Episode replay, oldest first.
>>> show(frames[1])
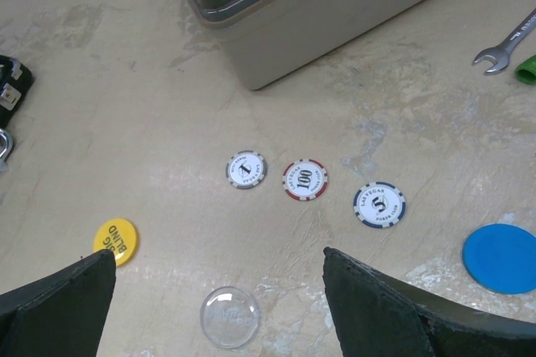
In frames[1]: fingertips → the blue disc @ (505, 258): 9.0 inches
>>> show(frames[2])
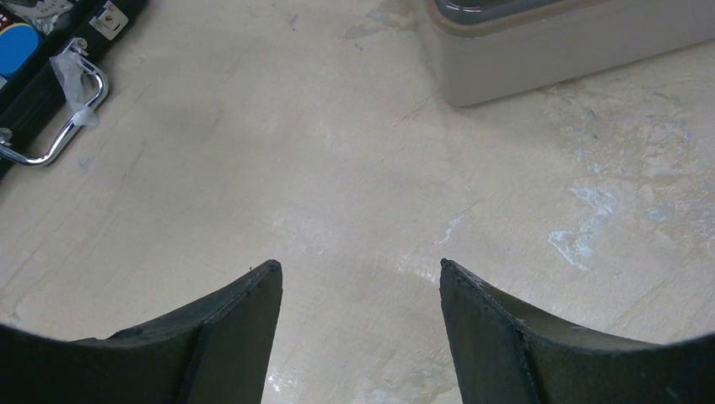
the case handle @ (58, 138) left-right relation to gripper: left
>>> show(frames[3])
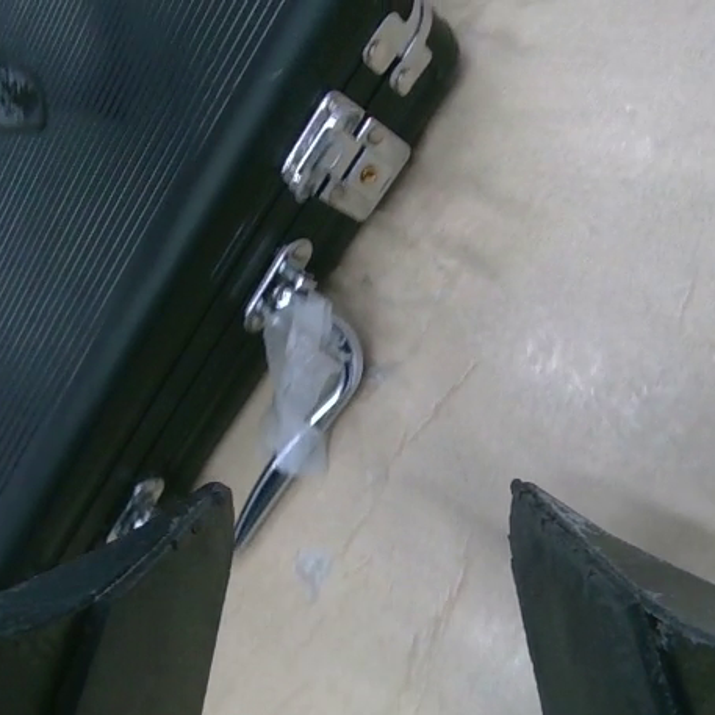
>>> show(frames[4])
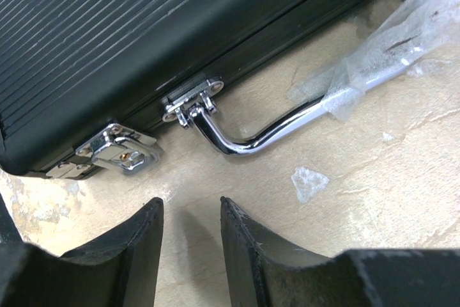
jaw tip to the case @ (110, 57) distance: 3.2 inches
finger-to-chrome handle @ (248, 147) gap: 1.7 inches
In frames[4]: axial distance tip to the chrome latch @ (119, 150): 0.6 inches
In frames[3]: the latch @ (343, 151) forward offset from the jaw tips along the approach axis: 4.0 inches
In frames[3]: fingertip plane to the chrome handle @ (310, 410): 2.7 inches
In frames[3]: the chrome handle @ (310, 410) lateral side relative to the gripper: left
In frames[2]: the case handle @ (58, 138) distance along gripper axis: 7.6 inches
